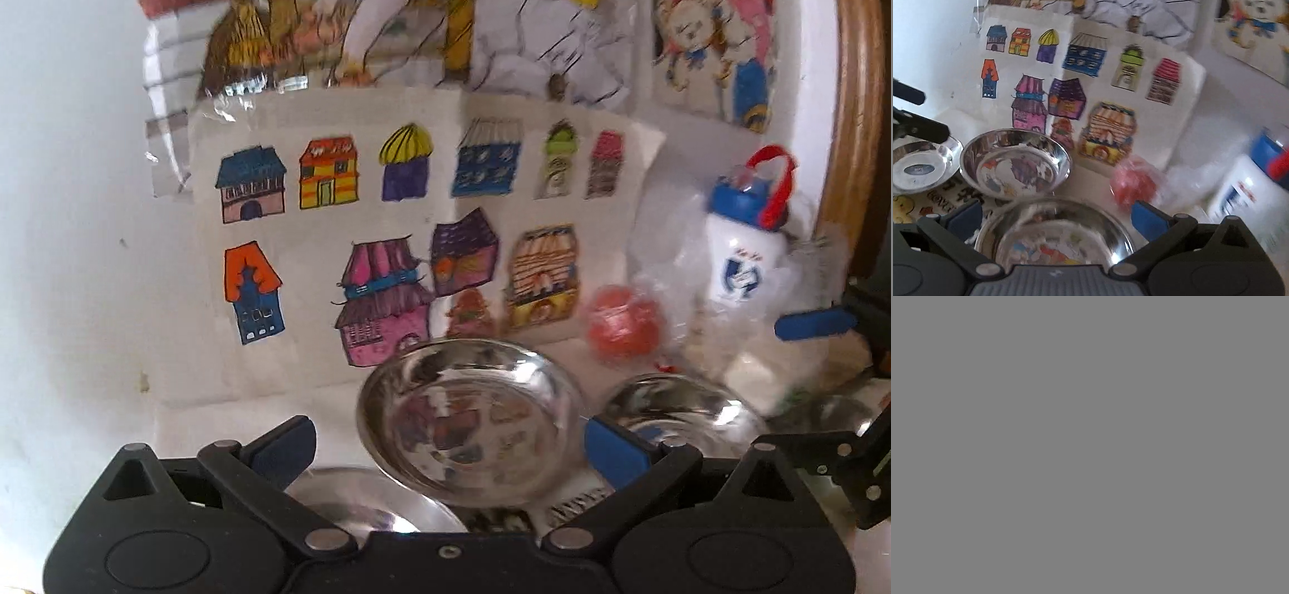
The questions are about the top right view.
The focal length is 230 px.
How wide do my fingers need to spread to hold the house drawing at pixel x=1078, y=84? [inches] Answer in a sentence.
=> The physical width of the house drawing at pixel x=1078, y=84 comes out to 2.5 inches.
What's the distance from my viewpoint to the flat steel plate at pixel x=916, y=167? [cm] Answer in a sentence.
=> The flat steel plate at pixel x=916, y=167 is at a depth of 32.3 centimetres.
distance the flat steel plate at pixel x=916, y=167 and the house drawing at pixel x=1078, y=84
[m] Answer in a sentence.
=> A string stretched from the flat steel plate at pixel x=916, y=167 to the house drawing at pixel x=1078, y=84 would measure 0.291 metres.
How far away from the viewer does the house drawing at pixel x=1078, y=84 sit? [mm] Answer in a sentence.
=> The house drawing at pixel x=1078, y=84 appears at a camera distance of 346 millimetres.
